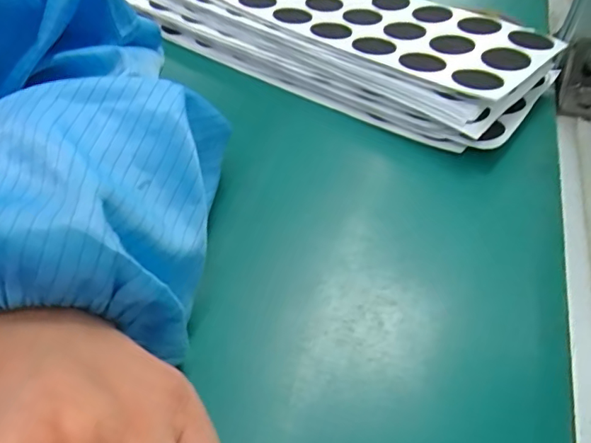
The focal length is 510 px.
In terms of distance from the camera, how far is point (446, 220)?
0.335 metres

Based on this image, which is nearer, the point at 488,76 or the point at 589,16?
the point at 488,76

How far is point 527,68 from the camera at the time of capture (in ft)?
1.089

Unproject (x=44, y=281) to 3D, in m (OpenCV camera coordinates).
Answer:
(-0.076, 0.018, 0.152)

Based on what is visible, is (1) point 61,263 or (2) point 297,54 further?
(2) point 297,54

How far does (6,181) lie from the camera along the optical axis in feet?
0.561

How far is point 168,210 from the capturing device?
20.2 centimetres

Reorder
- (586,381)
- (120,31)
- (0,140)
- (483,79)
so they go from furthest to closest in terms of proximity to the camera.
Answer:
(483,79) > (120,31) > (586,381) > (0,140)

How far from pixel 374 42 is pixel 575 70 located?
149mm

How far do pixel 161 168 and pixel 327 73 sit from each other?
18.1 centimetres

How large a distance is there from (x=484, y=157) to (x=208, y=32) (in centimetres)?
22.6

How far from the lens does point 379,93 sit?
33.1 cm

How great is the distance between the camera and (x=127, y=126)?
20.6 centimetres

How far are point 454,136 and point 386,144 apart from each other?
0.140 feet

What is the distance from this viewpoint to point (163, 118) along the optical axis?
0.213m

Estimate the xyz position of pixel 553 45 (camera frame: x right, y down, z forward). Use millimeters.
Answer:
(172, -118, 346)

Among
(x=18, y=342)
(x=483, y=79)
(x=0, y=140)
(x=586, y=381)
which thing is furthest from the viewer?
(x=483, y=79)

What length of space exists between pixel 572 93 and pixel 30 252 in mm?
363

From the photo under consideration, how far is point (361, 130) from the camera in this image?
0.341 metres

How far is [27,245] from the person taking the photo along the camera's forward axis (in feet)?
0.483

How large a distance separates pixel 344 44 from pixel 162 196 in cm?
20.8

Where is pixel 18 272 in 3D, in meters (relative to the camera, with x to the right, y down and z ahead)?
(-0.083, 0.015, 0.150)

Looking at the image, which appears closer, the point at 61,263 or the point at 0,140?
the point at 61,263
